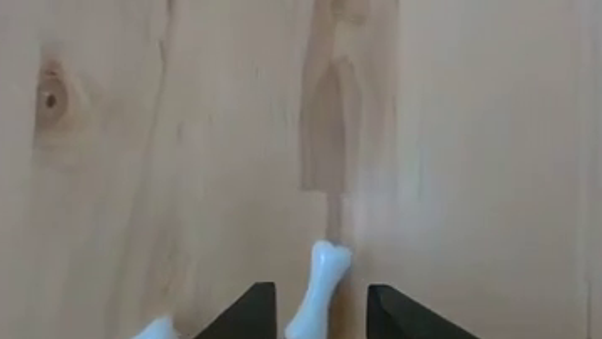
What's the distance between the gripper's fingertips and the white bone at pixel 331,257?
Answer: 19 millimeters
